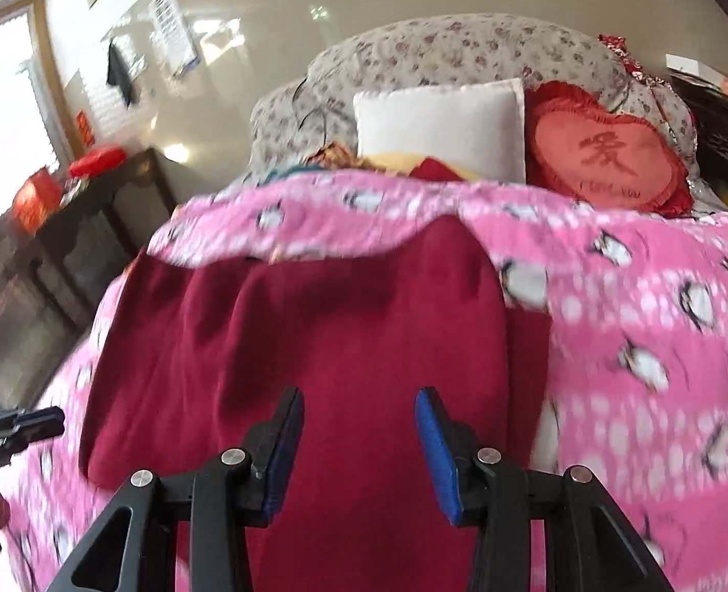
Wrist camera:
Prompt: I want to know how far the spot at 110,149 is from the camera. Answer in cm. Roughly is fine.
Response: 134cm

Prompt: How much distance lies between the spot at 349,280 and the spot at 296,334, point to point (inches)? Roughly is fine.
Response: 2in

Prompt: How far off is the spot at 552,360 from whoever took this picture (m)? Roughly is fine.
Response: 0.17m

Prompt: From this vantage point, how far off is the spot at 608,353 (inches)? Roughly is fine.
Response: 7in

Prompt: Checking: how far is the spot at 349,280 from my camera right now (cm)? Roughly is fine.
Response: 22cm

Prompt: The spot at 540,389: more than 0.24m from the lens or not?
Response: nope

